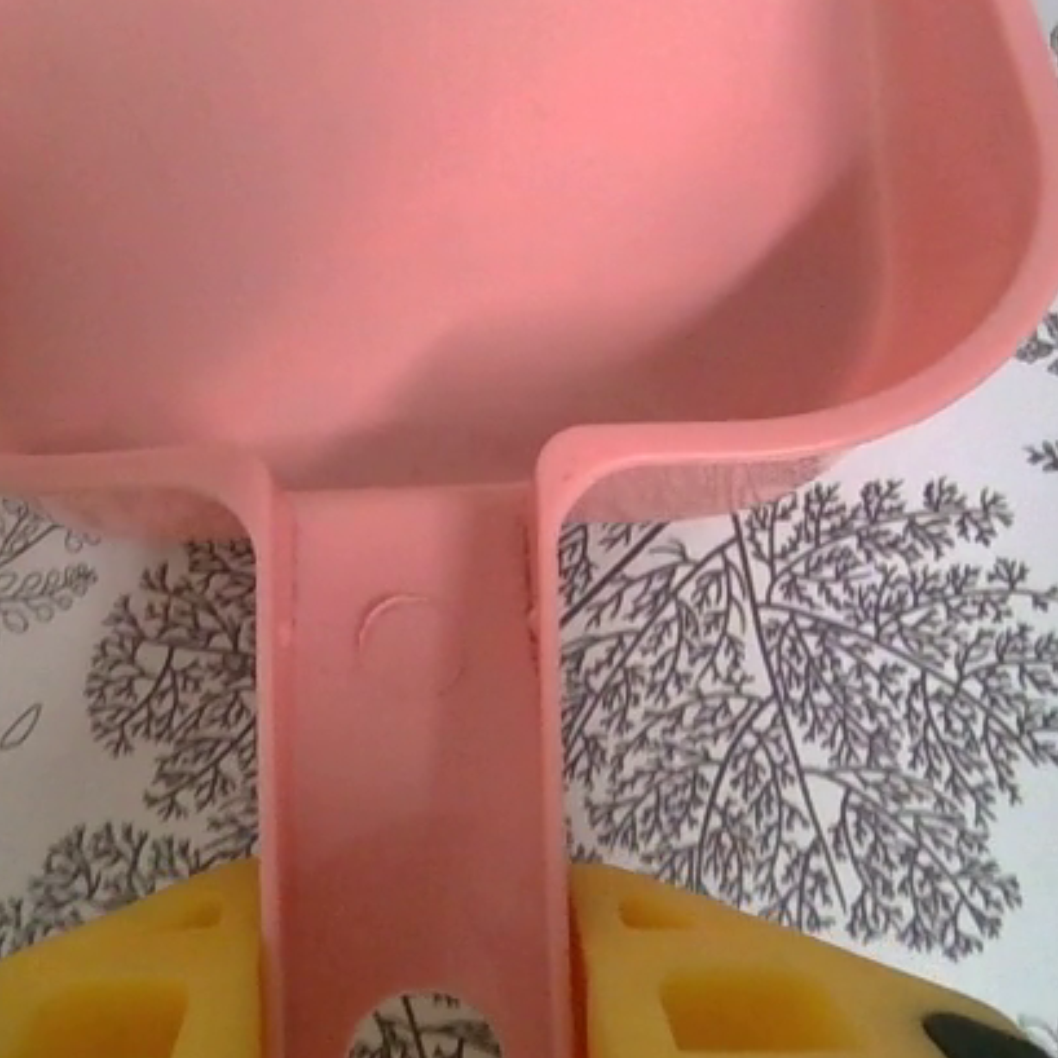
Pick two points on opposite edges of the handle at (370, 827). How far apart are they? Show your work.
Actual size ≈ 2.5 cm
Opposite edges: (263, 830), (563, 824)
Size in the image = √((563 - 263)² + (830 - 824)²) = 300 px
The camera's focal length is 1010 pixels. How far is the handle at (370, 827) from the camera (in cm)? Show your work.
Distance = focal length × actual size / size in the image = 1010 × 2.5 / 300 = 8.4 cm
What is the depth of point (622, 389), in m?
0.125
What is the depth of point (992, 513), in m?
0.121
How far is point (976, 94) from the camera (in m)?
0.108
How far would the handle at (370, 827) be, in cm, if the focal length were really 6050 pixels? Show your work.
Distance = focal length × actual size / size in the image = 6050 × 2.5 / 300 = 50.4 cm
